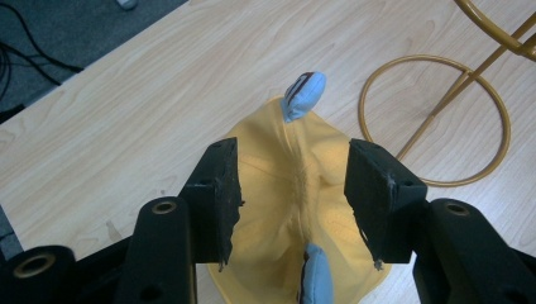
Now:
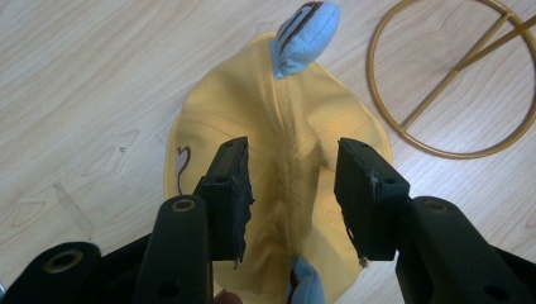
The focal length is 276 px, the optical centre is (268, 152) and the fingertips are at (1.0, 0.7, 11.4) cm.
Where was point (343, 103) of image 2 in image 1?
[337, 140]
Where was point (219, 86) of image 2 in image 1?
[245, 131]
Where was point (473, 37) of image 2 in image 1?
[443, 89]
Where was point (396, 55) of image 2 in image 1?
[381, 106]
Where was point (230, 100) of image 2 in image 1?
[253, 142]
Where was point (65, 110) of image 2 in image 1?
[119, 163]
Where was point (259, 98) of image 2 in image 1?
[275, 136]
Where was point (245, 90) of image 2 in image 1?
[264, 133]
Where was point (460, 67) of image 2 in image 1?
[435, 112]
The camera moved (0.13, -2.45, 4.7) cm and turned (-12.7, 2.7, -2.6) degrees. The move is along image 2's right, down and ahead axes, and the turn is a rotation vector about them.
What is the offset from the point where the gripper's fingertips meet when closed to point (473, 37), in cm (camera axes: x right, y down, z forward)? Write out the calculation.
Same point in image 1: (443, 89)
Lens distortion: small
Without the rotation = (443, 89) rotated by (12.7, -2.7, 2.6) degrees = (442, 31)
Parallax in x = 442 - 473 = -31 px
Pixels from centre = 442 - 268 = 174 px
Depth = (focal length * move right - pixels from centre * move ahead) / parallax = (276 * 0.13 - 174 * 4.7) / (-31) = (35.88 - 817.8) / (-31) = -781.92 / (-31) = 25.2 cm
Right of the camera ~ 19.0 cm
Down from the camera ~ -10.6 cm
From the fingertips = (right, down, depth) - fingertips = (19.0, -10.6, 25.2) - (1.0, 0.7, 11.4) = (18.0, -11.3, 13.8) cm
Is that point where the fingertips would close? no
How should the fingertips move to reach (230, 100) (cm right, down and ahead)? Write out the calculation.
Same point in image 1: (253, 142)
Lens distortion: small
Without the rotation = (253, 142) rotated by (12.7, -2.7, 2.6) degrees = (241, 78)
Parallax in y = 78 - 100 = -22 px
Pixels from centre = 78 - 152 = -74 px
Depth = (focal length * move down - pixels from centre * move ahead) / parallax = (276 * (-2.45) - (-74) * 4.7) / (-22) = (-676.2 - (-347.8)) / (-22) = -328.4 / (-22) = 14.9 cm
Right of the camera = (x - centre x) * depth / focal length = (230 - 268) * 14.9 / 276 = -2.1 cm
Down from the camera = (y - centre y) * depth / focal length = (100 - 152) * 14.9 / 276 = -2.8 cm
From the fingertips = (right, down, depth) - fingertips = (-2.1, -2.8, 14.9) - (1.0, 0.7, 11.4) = (-3.1, -3.5, 3.5) cm
Is that point where the fingertips would close? no
